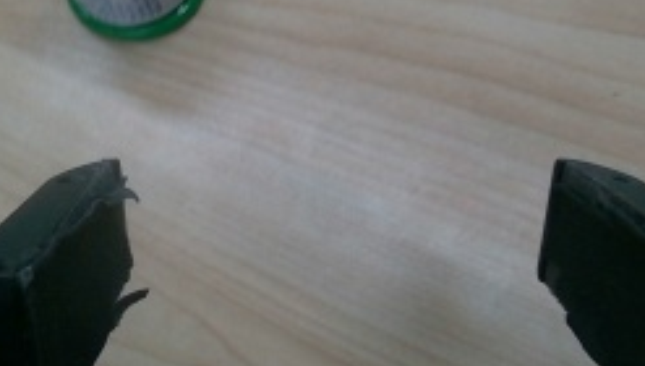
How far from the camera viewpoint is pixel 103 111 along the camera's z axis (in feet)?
0.461

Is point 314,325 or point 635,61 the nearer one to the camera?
point 314,325

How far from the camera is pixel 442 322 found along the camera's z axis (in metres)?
0.130

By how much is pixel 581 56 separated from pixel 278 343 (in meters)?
0.106

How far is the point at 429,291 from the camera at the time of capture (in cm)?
13.2

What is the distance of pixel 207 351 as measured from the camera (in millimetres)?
125

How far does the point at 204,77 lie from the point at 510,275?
8.9cm

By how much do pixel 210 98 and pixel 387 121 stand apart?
1.78 inches

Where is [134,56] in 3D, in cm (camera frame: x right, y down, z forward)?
(-4.9, -3.3, 14.5)

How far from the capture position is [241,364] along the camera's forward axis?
125 millimetres

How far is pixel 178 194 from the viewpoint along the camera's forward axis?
0.135 metres

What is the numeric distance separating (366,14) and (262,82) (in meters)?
0.034

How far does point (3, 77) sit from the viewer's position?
0.465 feet

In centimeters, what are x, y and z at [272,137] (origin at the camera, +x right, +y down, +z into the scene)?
(-1.3, -1.1, 14.1)

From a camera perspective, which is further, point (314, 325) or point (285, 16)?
point (285, 16)

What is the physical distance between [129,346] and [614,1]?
0.152 m

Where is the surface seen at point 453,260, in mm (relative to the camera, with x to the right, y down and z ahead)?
(30, 18, 134)

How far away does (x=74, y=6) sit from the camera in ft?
0.476

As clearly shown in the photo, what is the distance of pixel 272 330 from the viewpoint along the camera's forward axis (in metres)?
0.127

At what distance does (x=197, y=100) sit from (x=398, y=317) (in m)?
0.072
